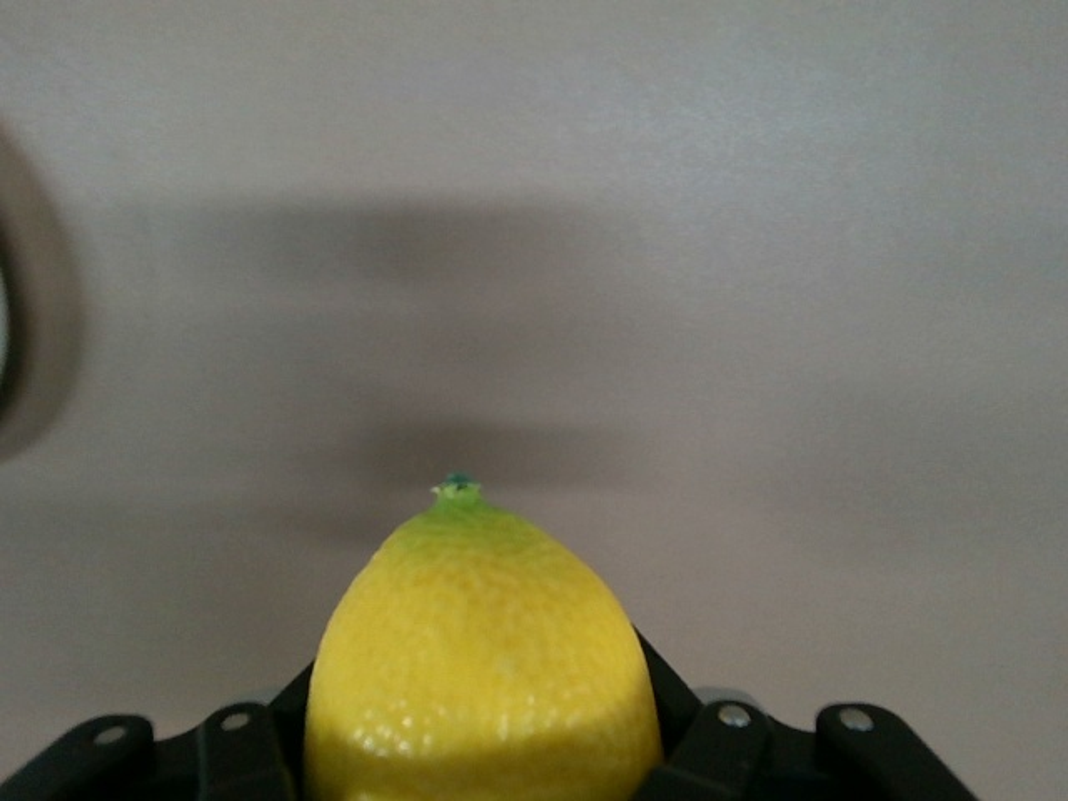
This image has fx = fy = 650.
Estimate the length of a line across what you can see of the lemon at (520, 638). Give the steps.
Real span ≈ 5.7 cm
Endpoints: (322, 638), (636, 638)
Span in the image = 636 - 322 = 314 px
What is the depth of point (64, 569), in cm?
32.7
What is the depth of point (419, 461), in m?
0.300
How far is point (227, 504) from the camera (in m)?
0.311
